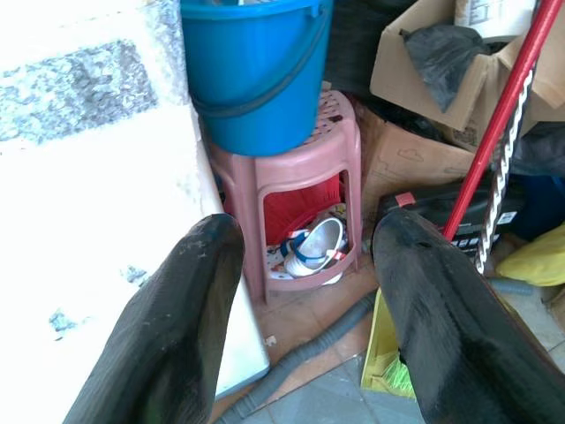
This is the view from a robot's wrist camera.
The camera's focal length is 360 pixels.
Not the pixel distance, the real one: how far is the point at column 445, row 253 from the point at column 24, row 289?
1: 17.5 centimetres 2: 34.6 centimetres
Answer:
2
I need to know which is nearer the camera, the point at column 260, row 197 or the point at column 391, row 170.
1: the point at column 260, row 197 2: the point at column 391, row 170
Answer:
1
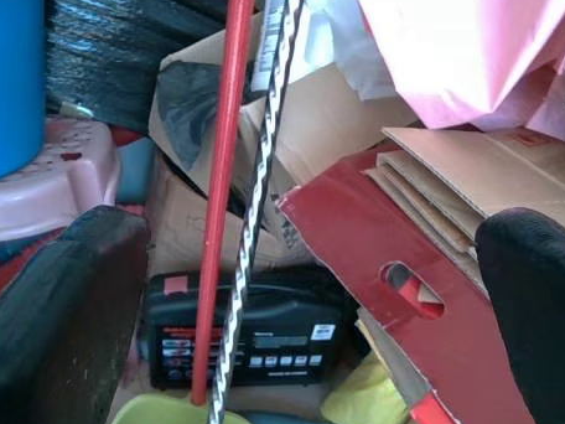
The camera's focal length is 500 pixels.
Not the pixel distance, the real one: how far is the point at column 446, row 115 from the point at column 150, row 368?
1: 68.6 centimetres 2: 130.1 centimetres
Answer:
1
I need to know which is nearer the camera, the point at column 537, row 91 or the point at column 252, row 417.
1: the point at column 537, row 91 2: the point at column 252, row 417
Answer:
1
